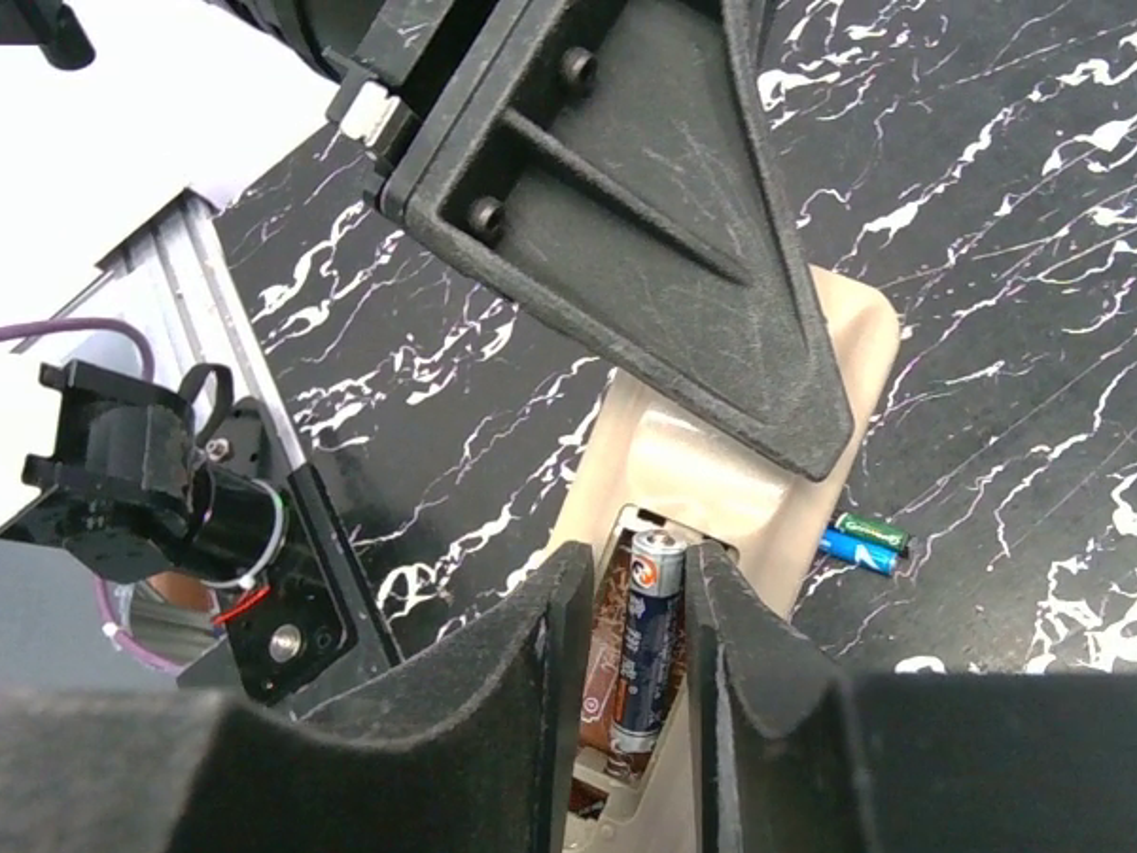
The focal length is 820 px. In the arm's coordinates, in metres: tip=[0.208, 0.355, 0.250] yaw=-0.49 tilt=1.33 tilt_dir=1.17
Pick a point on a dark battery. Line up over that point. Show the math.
Dark battery: pixel (655, 600)
Spot straight below the gripper: (636, 561)
Error right in the picture: about 0.003 m
Error up in the picture: about -0.008 m
Picture right, in the arm's axes = (cos(yaw), sin(yaw)) = (cos(-0.49), sin(-0.49)) = (0.882, -0.471)
Picture up, in the arm's axes = (-sin(yaw), cos(yaw)) = (0.471, 0.882)
Move = error right * picture right + error up * picture up = 0.003 * (0.882, -0.471) + (-0.008) * (0.471, 0.882) = (-0.001, -0.008) m
Target = tip + move = (0.208, 0.355) + (-0.001, -0.008) = (0.207, 0.347) m
Distance to move = sqrt((-0.001)^2 + (-0.008)^2) = 0.008 m
Lined up to begin with (within 0.02 m)? 0.008 < 0.02, so yes
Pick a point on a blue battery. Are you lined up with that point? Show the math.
Blue battery: pixel (861, 553)
Spot straight below the gripper: (636, 561)
Error right in the picture: about 0.019 m
Error up in the picture: about 0.068 m
Picture right, in the arm's axes = (cos(yaw), sin(yaw)) = (cos(-0.49), sin(-0.49)) = (0.882, -0.471)
Picture up, in the arm's axes = (-sin(yaw), cos(yaw)) = (0.471, 0.882)
Move = error right * picture right + error up * picture up = 0.019 * (0.882, -0.471) + 0.068 * (0.471, 0.882) = (0.049, 0.051) m
Target = tip + move = (0.208, 0.355) + (0.049, 0.051) = (0.257, 0.406) m
Distance to move = sqrt(0.049^2 + 0.051^2) = 0.071 m
Lined up (within 0.02 m)? 0.071 >= 0.02, so no
